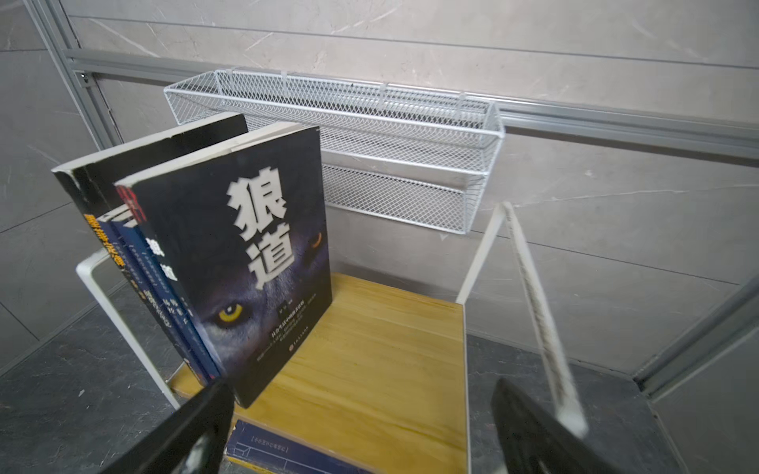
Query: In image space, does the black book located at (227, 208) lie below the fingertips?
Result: no
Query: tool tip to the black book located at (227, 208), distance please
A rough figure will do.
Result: 15 cm
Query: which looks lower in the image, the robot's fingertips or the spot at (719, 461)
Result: the spot at (719, 461)
